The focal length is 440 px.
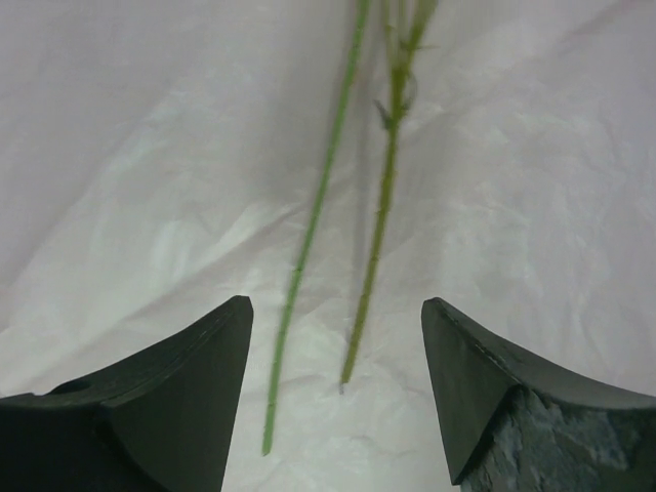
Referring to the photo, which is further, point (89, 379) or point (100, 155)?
point (100, 155)

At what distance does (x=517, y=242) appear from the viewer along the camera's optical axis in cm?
27.6

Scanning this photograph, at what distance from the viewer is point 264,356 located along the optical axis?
29.5 cm

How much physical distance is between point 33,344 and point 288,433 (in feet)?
0.604

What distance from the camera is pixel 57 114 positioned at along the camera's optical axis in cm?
28.5

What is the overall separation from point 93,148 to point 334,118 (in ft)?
0.509

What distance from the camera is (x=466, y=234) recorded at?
0.910ft

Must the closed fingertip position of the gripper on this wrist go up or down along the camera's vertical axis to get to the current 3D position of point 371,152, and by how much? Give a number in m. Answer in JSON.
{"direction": "up", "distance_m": 0.078}

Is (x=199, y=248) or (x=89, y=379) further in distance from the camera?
(x=199, y=248)

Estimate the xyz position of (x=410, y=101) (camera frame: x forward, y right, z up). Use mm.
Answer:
(271, 51, 88)

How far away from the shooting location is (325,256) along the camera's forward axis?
0.933ft

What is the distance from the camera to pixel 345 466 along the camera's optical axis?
0.988ft

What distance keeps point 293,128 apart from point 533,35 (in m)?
0.155

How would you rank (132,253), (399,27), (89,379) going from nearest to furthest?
(89,379) → (399,27) → (132,253)

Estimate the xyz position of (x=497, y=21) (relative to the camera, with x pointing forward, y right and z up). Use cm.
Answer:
(26.3, 10.2, 13.5)

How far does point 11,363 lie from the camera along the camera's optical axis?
30.6cm

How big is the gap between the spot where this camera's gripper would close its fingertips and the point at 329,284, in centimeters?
13.7

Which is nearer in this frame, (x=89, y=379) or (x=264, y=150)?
(x=89, y=379)

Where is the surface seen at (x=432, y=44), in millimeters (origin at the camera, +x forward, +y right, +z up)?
(267, 63, 122)

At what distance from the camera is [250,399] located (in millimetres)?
299

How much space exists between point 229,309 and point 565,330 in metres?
0.241

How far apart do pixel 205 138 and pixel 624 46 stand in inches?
10.26

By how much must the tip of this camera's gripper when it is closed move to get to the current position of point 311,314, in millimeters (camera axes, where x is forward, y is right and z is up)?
(140, -14, -24)

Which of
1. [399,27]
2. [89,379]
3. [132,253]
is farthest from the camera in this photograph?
[132,253]

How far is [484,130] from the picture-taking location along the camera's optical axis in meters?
0.270

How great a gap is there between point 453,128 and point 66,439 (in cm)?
26.3

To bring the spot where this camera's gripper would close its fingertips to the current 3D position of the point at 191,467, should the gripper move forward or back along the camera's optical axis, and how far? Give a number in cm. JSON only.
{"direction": "back", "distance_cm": 5.9}
